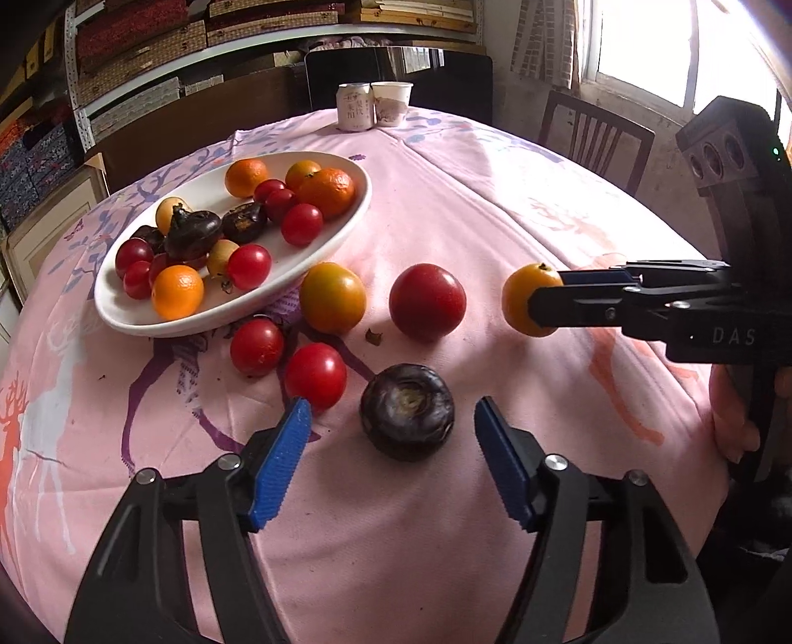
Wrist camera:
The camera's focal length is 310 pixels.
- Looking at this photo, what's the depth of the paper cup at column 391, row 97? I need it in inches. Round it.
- 17 inches
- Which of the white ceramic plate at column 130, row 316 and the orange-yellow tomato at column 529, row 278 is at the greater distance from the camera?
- The white ceramic plate
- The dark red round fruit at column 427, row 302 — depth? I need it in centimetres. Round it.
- 15 centimetres
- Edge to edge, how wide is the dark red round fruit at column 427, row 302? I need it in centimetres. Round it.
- 4 centimetres
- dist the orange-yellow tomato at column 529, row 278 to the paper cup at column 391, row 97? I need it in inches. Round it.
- 19 inches
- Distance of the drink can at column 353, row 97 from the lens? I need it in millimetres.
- 405 millimetres
